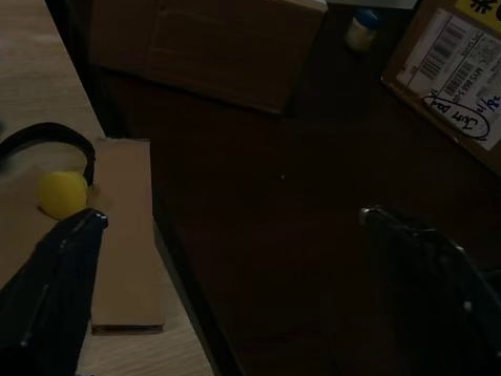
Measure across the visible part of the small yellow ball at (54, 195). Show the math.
Physical size ≈ 2.9 cm
Edges: (37, 195), (87, 195)
Size in pixels = 87 - 37 = 50 px
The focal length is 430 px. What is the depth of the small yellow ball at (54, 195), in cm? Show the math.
Distance from the camera = focal length * physical size / size in pixels = 430 * 2.9 / 50 = 24.9 cm
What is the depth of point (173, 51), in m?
0.413
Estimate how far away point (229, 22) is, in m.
0.385
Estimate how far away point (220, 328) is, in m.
0.250
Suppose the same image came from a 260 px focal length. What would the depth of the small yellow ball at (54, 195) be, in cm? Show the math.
Distance from the camera = focal length * physical size / size in pixels = 260 * 2.9 / 50 = 15.1 cm
